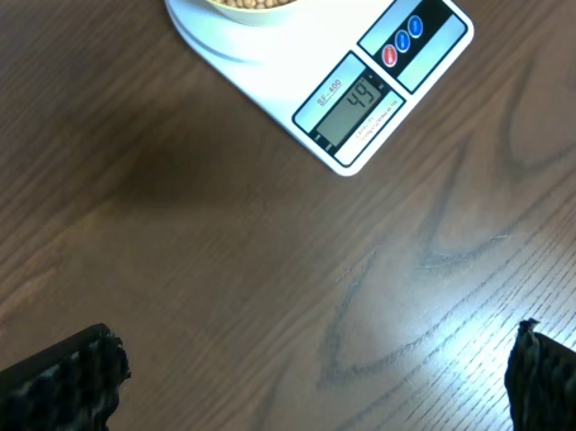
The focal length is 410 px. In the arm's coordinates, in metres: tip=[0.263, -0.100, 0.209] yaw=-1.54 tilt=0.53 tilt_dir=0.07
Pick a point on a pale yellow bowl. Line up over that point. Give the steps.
Pale yellow bowl: pixel (271, 15)
Going straight down, the gripper lands at: (323, 276)
Gap right in the picture ≈ -0.033 m
Gap up in the picture ≈ 0.164 m
Picture right, in the arm's axes = (cos(yaw), sin(yaw)) = (cos(-1.54), sin(-1.54)) = (0.031, -1.000)
Picture up, in the arm's axes = (-sin(yaw), cos(yaw)) = (1.000, 0.031)
Move = gap right × picture right + gap up × picture up = -0.033 × (0.031, -1.000) + 0.164 × (1.000, 0.031) = (0.163, 0.038) m
Target = tip + move = (0.263, -0.100) + (0.163, 0.038) = (0.426, -0.062) m
Distance to move = √(0.163² + 0.038²) = 0.167 m
Lined up to begin with (within 0.02 m)? 0.167 ≥ 0.02, so no
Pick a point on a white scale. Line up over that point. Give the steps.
White scale: pixel (338, 68)
Going straight down, the gripper lands at: (323, 276)
Gap right in the picture ≈ 0.010 m
Gap up in the picture ≈ 0.151 m
Picture right, in the arm's axes = (cos(yaw), sin(yaw)) = (cos(-1.54), sin(-1.54)) = (0.031, -1.000)
Picture up, in the arm's axes = (-sin(yaw), cos(yaw)) = (1.000, 0.031)
Move = gap right × picture right + gap up × picture up = 0.010 × (0.031, -1.000) + 0.151 × (1.000, 0.031) = (0.151, -0.005) m
Target = tip + move = (0.263, -0.100) + (0.151, -0.005) = (0.414, -0.105) m
Distance to move = √(0.151² + (-0.005)²) = 0.151 m
Lined up to begin with (within 0.02 m)? 0.151 ≥ 0.02, so no
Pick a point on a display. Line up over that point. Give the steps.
Display: pixel (361, 96)
Going straight down, the gripper lands at: (323, 276)
Gap right in the picture ≈ 0.027 m
Gap up in the picture ≈ 0.132 m
Picture right, in the arm's axes = (cos(yaw), sin(yaw)) = (cos(-1.54), sin(-1.54)) = (0.031, -1.000)
Picture up, in the arm's axes = (-sin(yaw), cos(yaw)) = (1.000, 0.031)
Move = gap right × picture right + gap up × picture up = 0.027 × (0.031, -1.000) + 0.132 × (1.000, 0.031) = (0.133, -0.023) m
Target = tip + move = (0.263, -0.100) + (0.133, -0.023) = (0.396, -0.123) m
Distance to move = √(0.133² + (-0.023)²) = 0.135 m
Lined up to begin with (within 0.02 m)? 0.135 ≥ 0.02, so no
